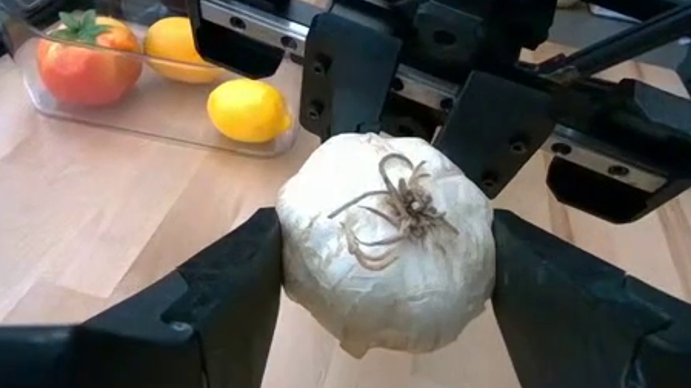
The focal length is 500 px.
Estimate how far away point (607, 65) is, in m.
0.46
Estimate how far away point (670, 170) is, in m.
0.16
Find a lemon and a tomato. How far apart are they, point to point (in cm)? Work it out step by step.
Lemon: pixel (247, 110), depth ≈ 39.0 cm
Tomato: pixel (86, 60), depth ≈ 38.6 cm
Difference in the image plane ≈ 13.1 cm
Depth difference = 39.0 − 38.6 = 0.4 cm
Straight-line distance = √(difference in the image plane² + depth difference²) = √(13.1² + 0.4²) = 13.1 cm
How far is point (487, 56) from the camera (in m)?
0.16
